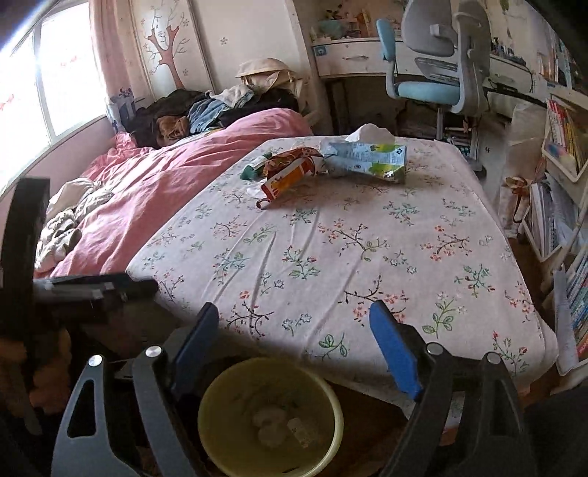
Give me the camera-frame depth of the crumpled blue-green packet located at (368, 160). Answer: roughly 29.5 centimeters
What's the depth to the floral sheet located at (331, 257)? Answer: roughly 21.4 centimeters
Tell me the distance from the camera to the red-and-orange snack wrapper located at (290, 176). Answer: roughly 28.9 centimeters
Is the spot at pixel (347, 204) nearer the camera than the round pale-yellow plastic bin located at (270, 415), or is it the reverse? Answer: the spot at pixel (347, 204)
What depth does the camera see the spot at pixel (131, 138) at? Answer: roughly 91.9 centimeters
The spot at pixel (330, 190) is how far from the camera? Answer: roughly 31.2 centimeters
